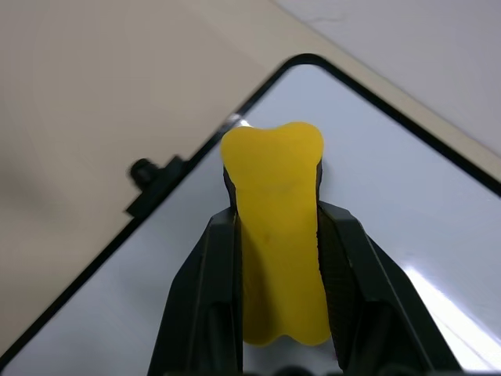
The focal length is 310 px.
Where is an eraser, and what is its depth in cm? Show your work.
Position in the image: (277, 235)
Endpoints: (271, 128), (279, 336)
Size in pixels = √((279 − 271)² + (336 − 128)²) = 208 px
Physical size ≈ 6.5 cm
Depth = focal length × physical size / size in pixels = 310 × 6.5 / 208 = 9.7 cm
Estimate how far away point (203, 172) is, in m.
0.122
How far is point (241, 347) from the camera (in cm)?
7.2
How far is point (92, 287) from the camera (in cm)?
11.5
